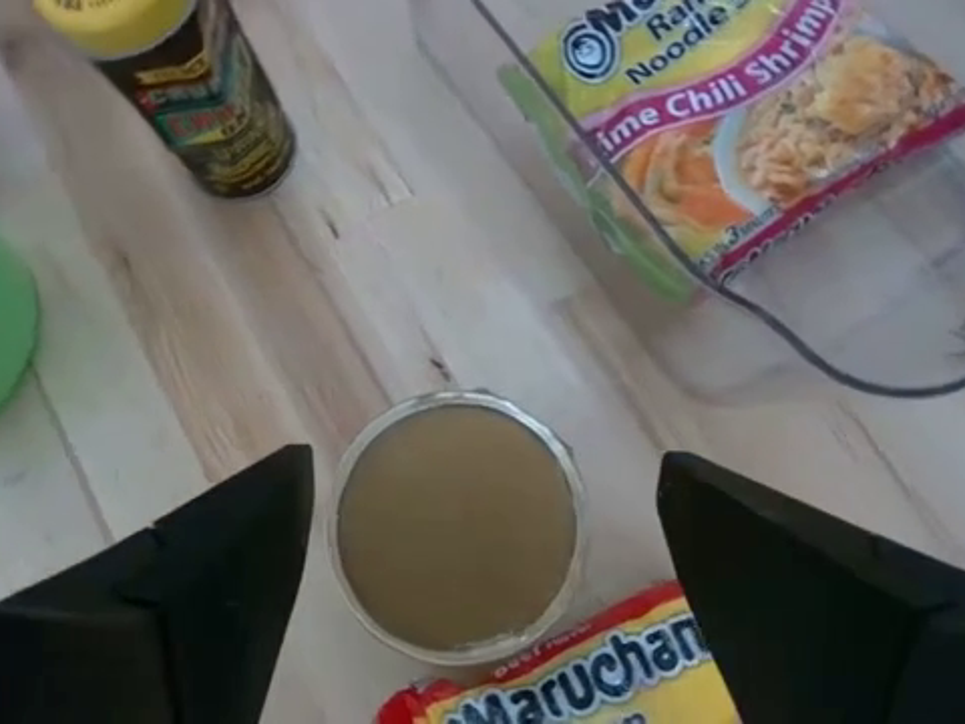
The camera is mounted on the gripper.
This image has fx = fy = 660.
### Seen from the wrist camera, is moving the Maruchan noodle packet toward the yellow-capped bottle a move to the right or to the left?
left

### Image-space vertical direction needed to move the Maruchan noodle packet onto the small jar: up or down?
up

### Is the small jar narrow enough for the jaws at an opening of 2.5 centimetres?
no

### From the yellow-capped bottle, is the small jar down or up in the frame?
down

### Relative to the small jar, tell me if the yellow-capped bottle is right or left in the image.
left

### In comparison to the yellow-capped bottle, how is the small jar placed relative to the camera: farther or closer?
closer

